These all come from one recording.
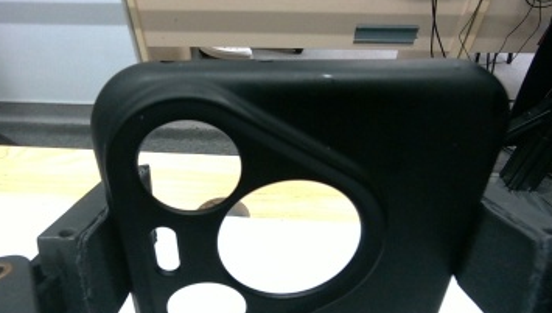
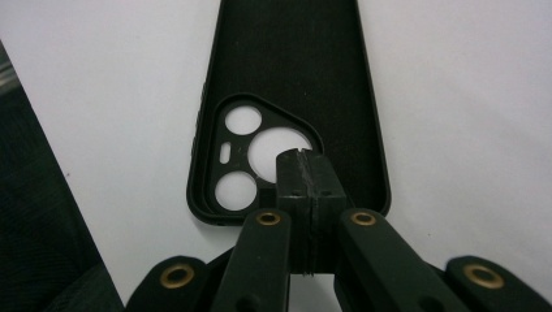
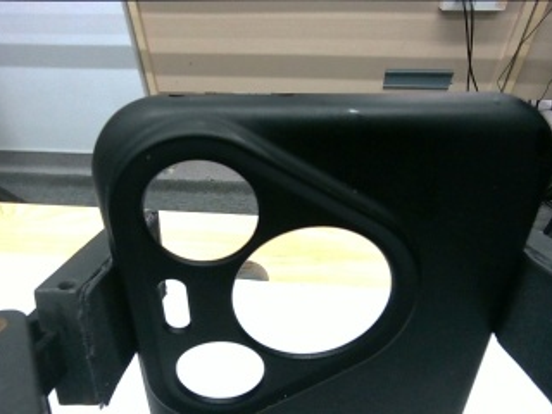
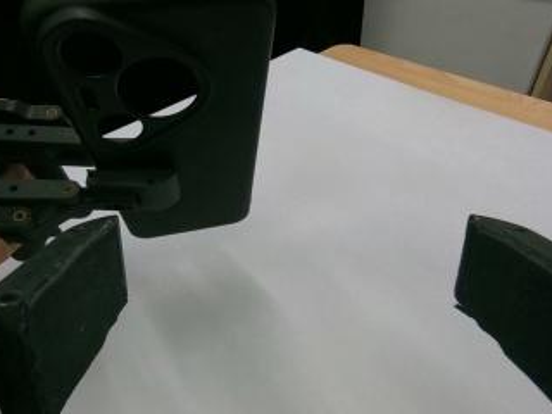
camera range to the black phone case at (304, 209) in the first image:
284 mm
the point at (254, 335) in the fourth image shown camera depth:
247 mm
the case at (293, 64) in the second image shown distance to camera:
149 mm
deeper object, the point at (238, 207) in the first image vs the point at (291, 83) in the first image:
the point at (238, 207) in the first image
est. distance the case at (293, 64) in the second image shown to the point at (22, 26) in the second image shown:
162 mm
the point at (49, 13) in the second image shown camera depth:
170 mm
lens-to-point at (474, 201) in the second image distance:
116 mm
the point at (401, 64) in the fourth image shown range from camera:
556 mm
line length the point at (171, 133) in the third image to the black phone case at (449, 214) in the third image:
51 mm
